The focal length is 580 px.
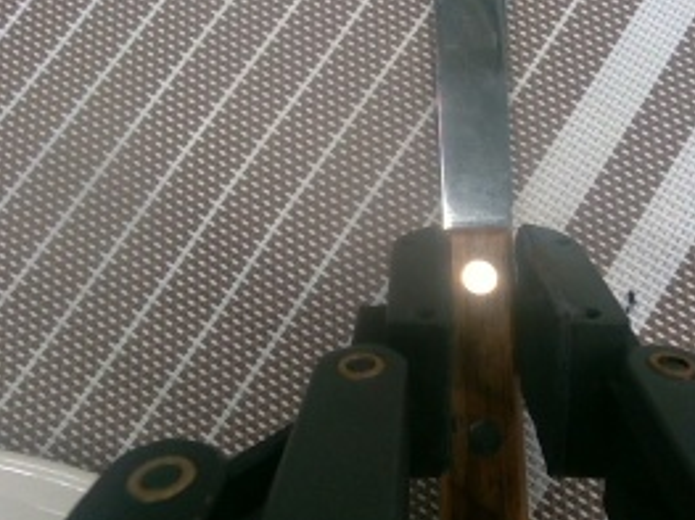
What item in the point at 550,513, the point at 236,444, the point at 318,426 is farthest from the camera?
the point at 236,444

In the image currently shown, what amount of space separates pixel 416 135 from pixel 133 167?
0.194ft

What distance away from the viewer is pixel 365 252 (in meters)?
0.115

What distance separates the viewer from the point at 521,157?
10.6 cm

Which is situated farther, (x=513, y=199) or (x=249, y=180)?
(x=249, y=180)

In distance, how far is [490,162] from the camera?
9.3cm

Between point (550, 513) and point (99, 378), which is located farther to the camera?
point (99, 378)

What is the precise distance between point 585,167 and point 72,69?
0.365 feet

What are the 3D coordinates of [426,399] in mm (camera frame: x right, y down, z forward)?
(11, 18, 75)

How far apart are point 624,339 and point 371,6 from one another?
0.295 ft

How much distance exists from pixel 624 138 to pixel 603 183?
1.1 centimetres

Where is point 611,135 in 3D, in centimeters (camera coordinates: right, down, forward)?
(5.4, -2.5, 11.0)

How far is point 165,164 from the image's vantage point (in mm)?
125

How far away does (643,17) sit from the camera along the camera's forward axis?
113 mm

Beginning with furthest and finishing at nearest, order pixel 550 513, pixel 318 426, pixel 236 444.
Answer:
pixel 236 444 → pixel 550 513 → pixel 318 426

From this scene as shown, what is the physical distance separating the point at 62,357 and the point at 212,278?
3.3 cm

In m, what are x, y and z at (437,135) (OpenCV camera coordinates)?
(0.017, -0.024, 0.107)

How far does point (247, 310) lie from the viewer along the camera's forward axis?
118mm

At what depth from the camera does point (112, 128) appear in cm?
12.8

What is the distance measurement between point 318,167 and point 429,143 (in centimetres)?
2.3

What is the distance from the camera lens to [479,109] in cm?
9.6

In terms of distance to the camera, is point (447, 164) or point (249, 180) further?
point (249, 180)

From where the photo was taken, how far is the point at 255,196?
12.1 cm
